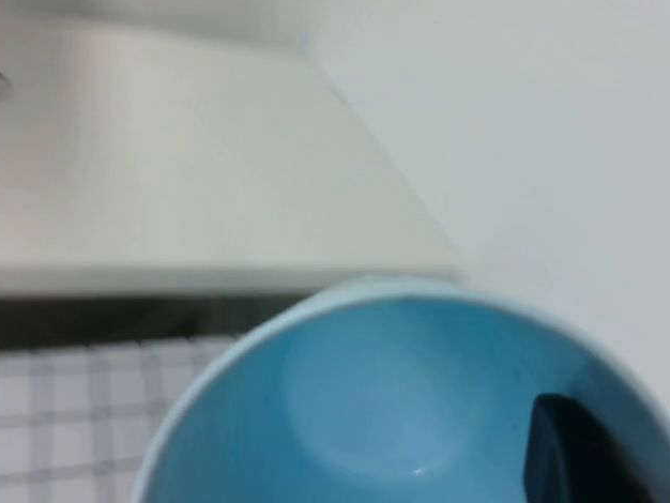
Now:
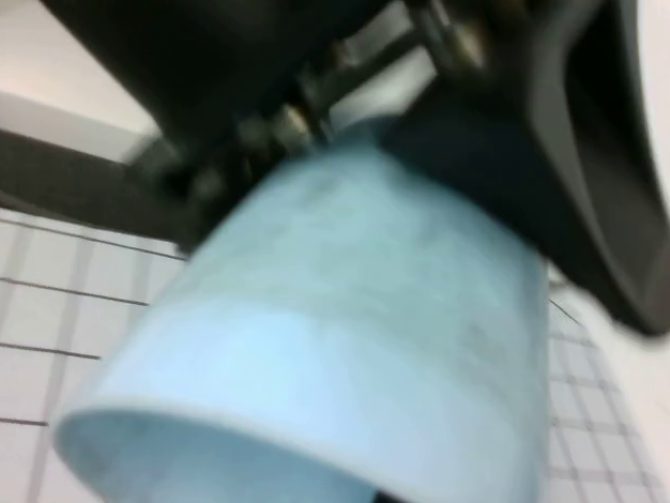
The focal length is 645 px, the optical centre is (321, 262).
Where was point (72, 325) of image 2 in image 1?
out of view
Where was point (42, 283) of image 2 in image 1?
out of view
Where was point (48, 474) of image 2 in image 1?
out of view
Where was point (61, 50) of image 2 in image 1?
out of view
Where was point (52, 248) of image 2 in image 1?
out of view
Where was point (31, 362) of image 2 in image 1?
out of view
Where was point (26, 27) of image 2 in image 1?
out of view
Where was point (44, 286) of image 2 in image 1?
out of view
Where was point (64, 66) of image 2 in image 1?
out of view
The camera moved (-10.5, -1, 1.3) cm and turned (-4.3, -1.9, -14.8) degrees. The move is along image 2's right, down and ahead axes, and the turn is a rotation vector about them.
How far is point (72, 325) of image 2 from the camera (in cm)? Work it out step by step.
Same point in image 1: out of view, so can't triangulate
Depth by eye ≈ 43.3 cm
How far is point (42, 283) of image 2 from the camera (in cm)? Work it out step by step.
Same point in image 1: out of view, so can't triangulate
Depth by eye ≈ 44.5 cm
